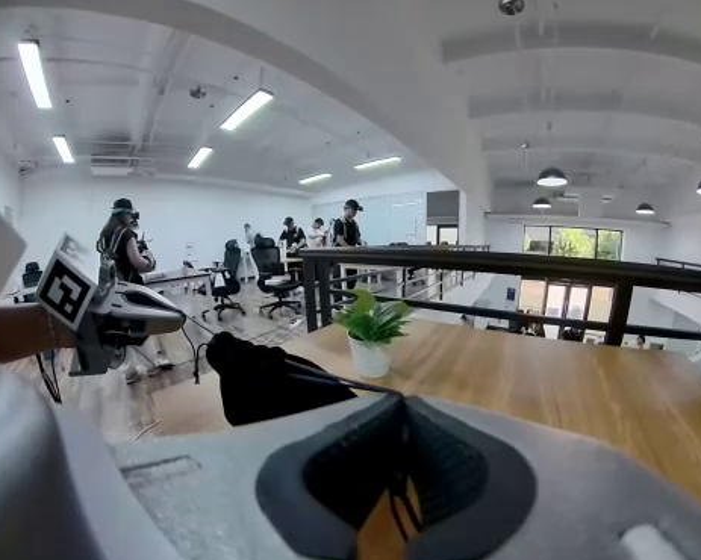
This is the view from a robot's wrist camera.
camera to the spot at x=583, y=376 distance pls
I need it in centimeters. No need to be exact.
33 cm

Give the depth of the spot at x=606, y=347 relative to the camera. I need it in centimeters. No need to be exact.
41 cm

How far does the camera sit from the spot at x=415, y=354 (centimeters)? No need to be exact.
57 cm

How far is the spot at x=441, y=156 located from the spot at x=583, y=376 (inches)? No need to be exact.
124 in

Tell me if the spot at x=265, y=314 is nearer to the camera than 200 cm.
No

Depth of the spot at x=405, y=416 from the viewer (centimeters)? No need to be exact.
9 cm

